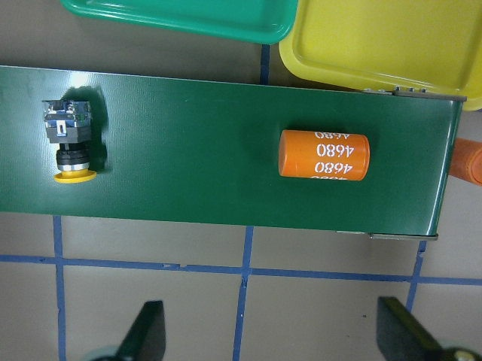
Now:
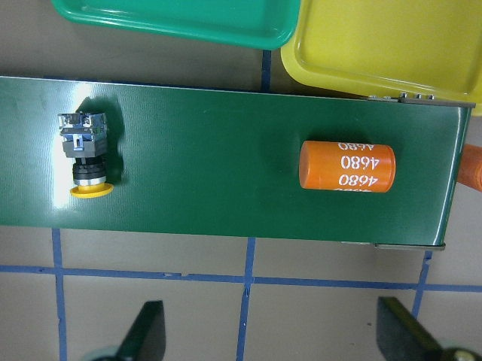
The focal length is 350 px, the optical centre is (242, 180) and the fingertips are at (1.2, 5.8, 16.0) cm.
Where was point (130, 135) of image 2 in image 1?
[114, 124]
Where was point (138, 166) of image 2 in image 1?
[122, 154]
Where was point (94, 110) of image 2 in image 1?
[78, 98]
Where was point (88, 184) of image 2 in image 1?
[71, 170]
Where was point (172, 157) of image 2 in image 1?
[155, 145]
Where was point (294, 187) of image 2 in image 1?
[274, 175]
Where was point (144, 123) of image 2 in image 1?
[127, 112]
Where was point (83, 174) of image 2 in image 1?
[66, 159]
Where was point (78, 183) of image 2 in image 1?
[62, 169]
